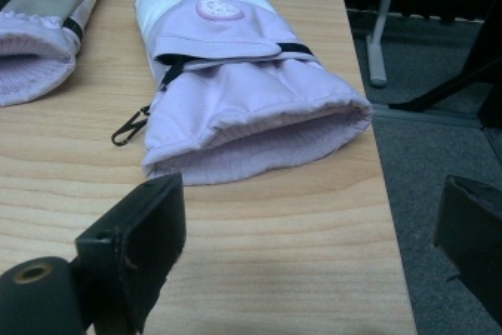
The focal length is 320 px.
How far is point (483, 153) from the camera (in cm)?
113.5
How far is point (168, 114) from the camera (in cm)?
15.2
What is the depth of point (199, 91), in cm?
16.1
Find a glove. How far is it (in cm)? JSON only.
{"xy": [255, 113], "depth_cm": 14.3}
